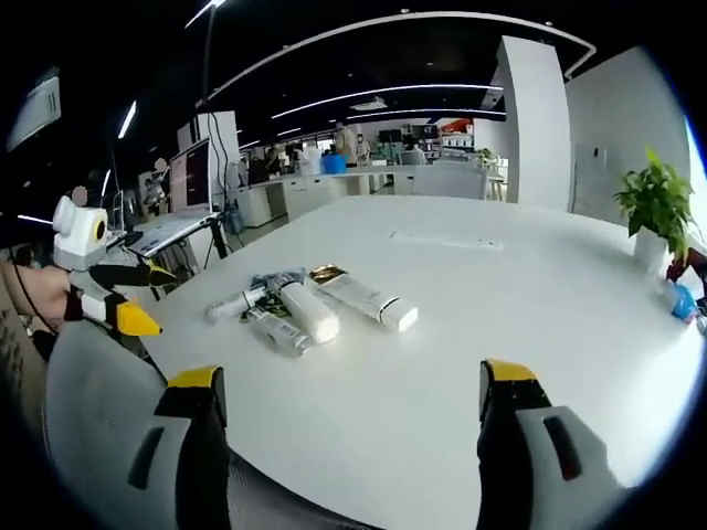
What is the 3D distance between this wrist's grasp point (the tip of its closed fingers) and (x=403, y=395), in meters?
0.127

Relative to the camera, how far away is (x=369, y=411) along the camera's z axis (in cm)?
20.2

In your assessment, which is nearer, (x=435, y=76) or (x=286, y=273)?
(x=286, y=273)

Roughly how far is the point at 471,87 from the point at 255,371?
5.427 meters

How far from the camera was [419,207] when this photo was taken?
2.917ft

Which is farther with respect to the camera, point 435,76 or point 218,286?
point 435,76

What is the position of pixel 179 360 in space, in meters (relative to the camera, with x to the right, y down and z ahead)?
(-0.273, 0.153, 0.270)

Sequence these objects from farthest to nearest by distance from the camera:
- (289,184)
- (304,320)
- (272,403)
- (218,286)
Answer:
(289,184), (218,286), (304,320), (272,403)

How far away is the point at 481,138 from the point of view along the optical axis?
4258 millimetres

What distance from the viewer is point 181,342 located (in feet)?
1.006

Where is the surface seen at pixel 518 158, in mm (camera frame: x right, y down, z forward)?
(1811, -1152, 1851)

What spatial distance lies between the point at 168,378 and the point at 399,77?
506.2cm

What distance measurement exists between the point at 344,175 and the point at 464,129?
13.391 feet

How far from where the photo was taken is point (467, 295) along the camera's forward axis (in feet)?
1.155

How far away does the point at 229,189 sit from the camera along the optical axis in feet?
11.618

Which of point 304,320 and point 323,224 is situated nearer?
point 304,320

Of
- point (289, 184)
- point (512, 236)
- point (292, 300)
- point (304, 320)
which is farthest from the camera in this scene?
point (289, 184)

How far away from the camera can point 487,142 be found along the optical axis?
166.72 inches

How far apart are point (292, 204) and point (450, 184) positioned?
8.029 feet

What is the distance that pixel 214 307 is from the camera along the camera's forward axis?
34.9cm

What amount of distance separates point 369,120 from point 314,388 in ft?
20.605

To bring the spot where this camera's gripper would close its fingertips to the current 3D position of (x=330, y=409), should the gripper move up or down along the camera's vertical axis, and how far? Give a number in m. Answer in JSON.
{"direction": "down", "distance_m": 0.096}

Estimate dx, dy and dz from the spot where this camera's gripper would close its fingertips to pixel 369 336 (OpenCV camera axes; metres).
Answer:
(0.012, 0.042, 0.176)

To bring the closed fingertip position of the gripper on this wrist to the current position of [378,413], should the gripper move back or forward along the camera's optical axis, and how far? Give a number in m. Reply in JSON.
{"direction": "forward", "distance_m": 0.071}

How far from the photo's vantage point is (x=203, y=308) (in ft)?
1.308

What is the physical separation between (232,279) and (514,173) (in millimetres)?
2878

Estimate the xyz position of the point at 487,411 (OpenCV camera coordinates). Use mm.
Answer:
(54, 58, 67)
